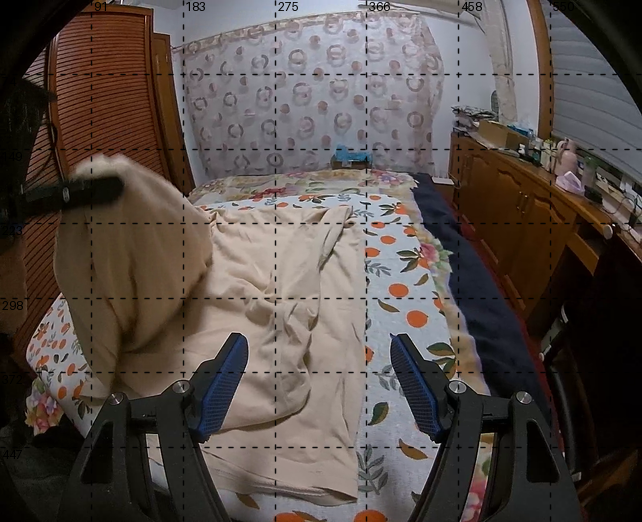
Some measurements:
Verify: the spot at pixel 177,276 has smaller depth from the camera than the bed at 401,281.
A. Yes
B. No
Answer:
A
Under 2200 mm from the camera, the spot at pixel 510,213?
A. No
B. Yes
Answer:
B
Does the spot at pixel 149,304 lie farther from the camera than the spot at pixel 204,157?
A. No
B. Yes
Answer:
A
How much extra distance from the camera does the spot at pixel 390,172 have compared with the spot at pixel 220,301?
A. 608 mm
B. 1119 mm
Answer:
B
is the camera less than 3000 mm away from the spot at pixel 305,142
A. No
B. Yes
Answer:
B
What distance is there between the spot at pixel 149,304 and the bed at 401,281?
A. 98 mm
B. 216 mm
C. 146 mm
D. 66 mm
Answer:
B
